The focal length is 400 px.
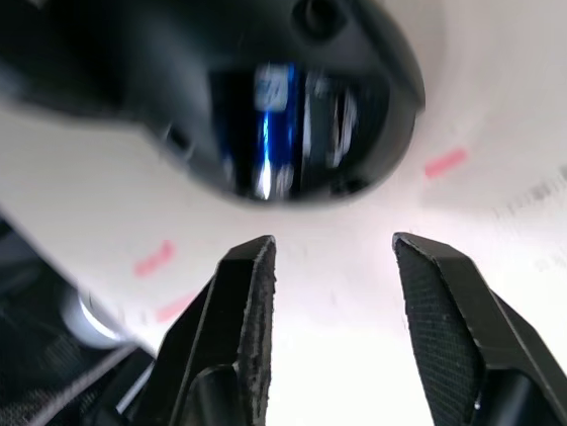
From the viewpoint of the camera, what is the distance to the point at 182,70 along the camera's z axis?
0.268 feet

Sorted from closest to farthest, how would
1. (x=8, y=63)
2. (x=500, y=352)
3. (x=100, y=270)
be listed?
(x=500, y=352) → (x=8, y=63) → (x=100, y=270)

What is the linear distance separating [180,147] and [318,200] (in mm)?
37

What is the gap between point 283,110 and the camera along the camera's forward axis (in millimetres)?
90

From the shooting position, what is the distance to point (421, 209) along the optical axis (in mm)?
118

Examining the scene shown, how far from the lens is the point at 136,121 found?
0.332 ft

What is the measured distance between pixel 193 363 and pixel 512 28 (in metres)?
0.102

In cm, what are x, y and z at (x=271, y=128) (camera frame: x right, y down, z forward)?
(-0.3, -2.0, 9.3)

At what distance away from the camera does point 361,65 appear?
0.257 ft

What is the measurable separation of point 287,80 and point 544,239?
3.61 inches

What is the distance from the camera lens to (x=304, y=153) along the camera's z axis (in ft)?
0.309

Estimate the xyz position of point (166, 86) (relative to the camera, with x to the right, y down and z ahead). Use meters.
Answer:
(-0.025, -0.027, 0.085)

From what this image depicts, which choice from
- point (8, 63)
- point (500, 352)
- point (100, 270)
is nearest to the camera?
point (500, 352)

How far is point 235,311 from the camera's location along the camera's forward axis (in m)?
0.066

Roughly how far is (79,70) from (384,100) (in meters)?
0.068

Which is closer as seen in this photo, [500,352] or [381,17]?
[500,352]

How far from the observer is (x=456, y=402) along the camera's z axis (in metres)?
0.064

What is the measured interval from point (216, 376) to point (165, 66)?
2.44 inches

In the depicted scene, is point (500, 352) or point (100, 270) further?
point (100, 270)

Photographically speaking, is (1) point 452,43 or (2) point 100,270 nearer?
(1) point 452,43

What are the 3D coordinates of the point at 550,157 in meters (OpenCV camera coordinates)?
(0.073, -0.015, 0.104)

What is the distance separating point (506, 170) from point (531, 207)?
0.048ft

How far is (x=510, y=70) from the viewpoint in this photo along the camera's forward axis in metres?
0.097
